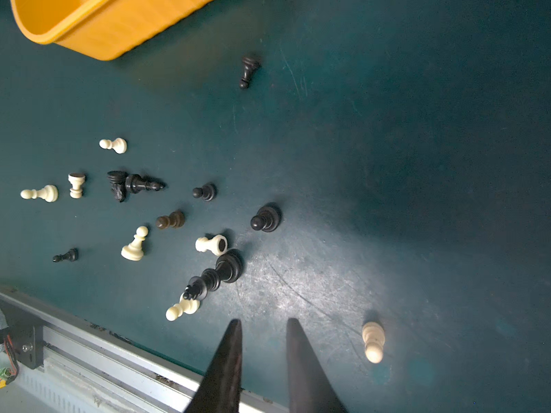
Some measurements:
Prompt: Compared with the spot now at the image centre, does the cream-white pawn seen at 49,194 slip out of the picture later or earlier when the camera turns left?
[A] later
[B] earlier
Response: A

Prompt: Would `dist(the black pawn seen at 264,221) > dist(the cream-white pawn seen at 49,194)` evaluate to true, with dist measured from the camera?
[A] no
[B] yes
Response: A

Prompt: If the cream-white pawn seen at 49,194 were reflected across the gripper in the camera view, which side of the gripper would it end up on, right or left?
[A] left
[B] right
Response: B

